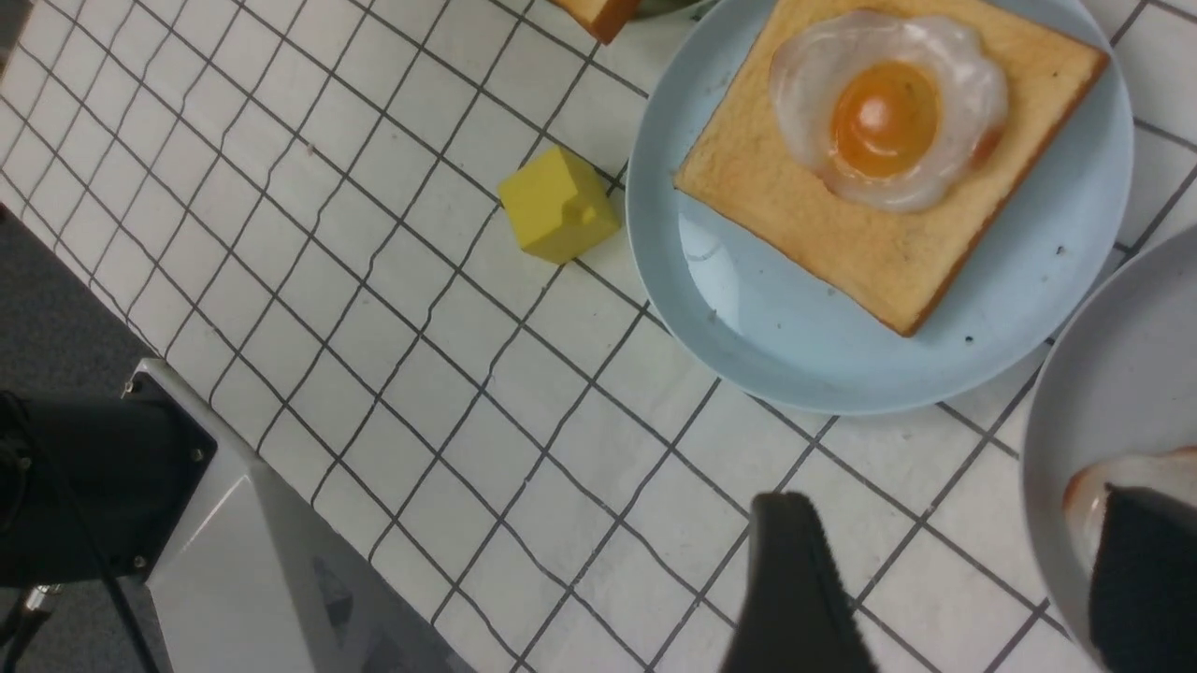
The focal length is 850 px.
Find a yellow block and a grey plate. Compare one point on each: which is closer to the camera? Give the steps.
Yellow block: pixel (563, 218), depth ≈ 36.5 cm
Grey plate: pixel (1116, 393), depth ≈ 29.2 cm
Comparison: 29.2 < 36.5
Closer: grey plate
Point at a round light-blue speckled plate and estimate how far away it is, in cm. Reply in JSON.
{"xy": [774, 330], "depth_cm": 35.0}
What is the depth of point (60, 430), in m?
0.429
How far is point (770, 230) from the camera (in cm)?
34.1
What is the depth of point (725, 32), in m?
0.363
